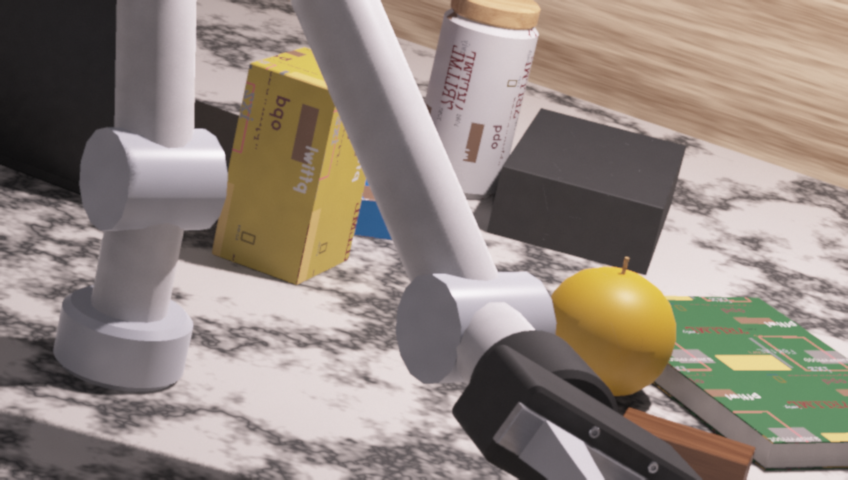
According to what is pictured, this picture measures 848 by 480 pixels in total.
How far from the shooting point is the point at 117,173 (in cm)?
120.5

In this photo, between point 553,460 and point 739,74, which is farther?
point 739,74

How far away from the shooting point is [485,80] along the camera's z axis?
5.461 feet

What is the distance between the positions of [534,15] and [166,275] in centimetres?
51.2

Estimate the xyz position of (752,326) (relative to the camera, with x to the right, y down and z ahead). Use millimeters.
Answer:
(210, 55, 1508)

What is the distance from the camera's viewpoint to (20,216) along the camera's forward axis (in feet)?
4.786

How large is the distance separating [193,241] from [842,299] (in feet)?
1.570

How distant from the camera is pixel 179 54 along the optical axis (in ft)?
3.990

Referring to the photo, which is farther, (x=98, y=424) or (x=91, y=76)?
(x=91, y=76)

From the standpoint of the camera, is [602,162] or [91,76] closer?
[91,76]

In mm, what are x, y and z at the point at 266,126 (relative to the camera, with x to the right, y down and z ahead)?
(-96, -69, 1434)

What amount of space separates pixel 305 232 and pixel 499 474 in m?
0.260

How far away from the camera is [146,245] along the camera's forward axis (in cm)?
122.4

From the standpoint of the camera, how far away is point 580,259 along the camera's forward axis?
63.86 inches

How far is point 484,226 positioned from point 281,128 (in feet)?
0.846

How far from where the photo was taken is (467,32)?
1658mm

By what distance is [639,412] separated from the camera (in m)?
1.311
